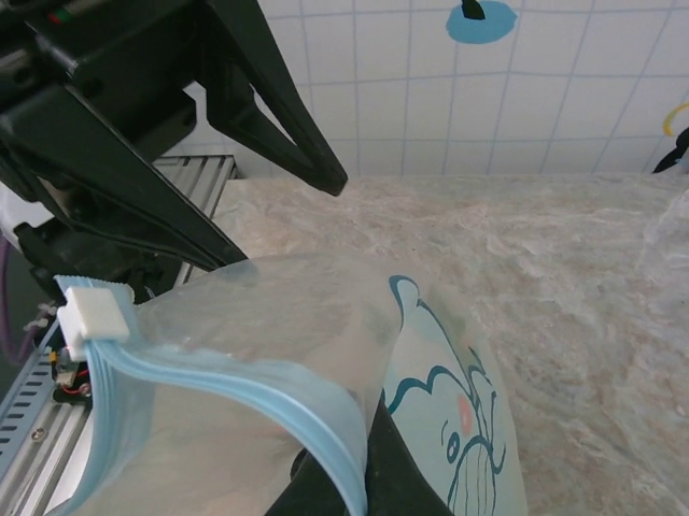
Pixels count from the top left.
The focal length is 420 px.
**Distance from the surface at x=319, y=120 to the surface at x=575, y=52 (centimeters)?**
Around 35.4 centimeters, point to point.

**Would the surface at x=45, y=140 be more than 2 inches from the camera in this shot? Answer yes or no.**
yes

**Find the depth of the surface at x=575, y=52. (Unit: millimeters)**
It's about 540 millimeters away.

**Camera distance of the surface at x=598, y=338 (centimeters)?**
Looks like 42.3 centimeters.

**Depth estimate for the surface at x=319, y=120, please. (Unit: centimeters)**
It's 62.4 centimeters away.

